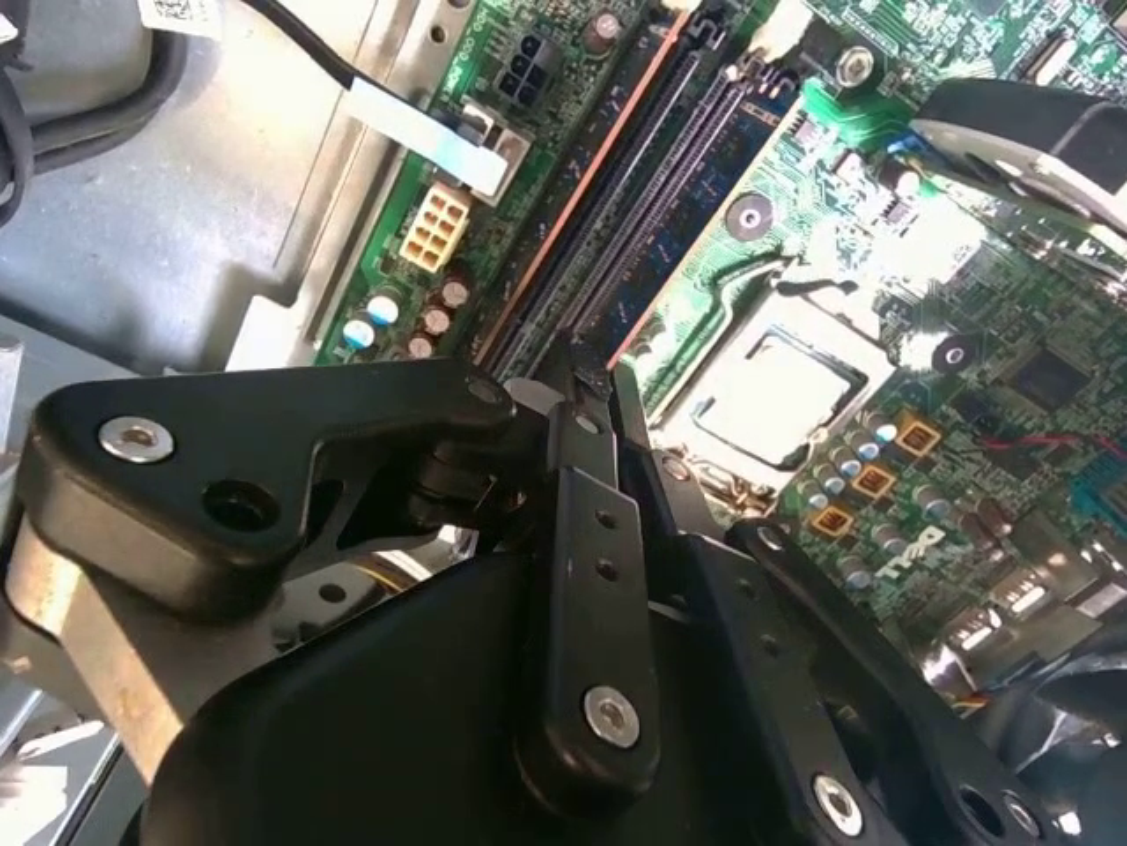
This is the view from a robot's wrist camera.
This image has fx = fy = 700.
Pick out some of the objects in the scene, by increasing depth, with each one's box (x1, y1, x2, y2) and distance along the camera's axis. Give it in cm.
- black cable: [243, 0, 382, 90], 14.4 cm
- black cable: [32, 32, 188, 159], 16.2 cm
- black cable: [33, 116, 151, 174], 17.1 cm
- green computer motherboard: [319, 0, 1127, 684], 19.2 cm

